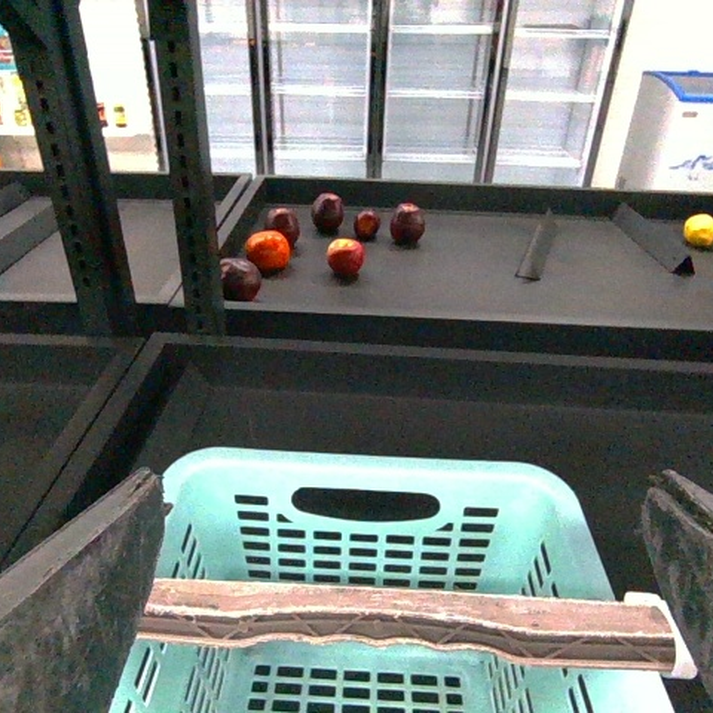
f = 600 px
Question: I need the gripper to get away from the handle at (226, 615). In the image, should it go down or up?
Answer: up

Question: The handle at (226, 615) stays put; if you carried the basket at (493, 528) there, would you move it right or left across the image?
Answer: left

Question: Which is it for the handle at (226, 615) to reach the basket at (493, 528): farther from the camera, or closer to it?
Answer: farther

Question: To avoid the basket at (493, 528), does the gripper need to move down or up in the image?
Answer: up

